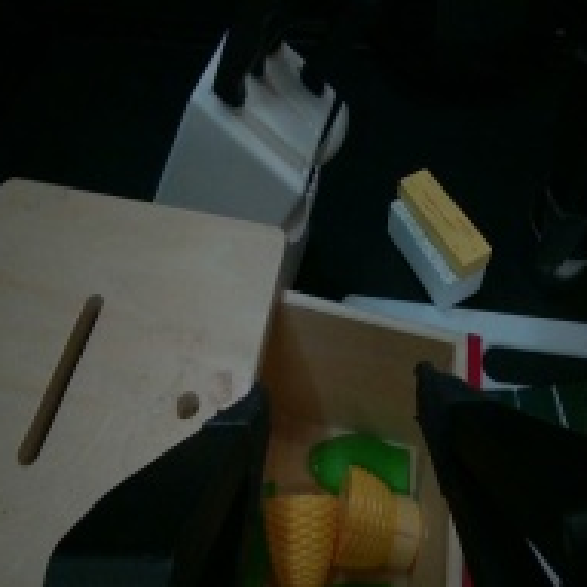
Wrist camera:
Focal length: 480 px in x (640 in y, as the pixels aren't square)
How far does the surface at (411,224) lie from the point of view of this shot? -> 339 millimetres
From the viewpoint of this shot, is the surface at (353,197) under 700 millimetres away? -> Yes
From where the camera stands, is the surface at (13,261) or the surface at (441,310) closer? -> The surface at (13,261)
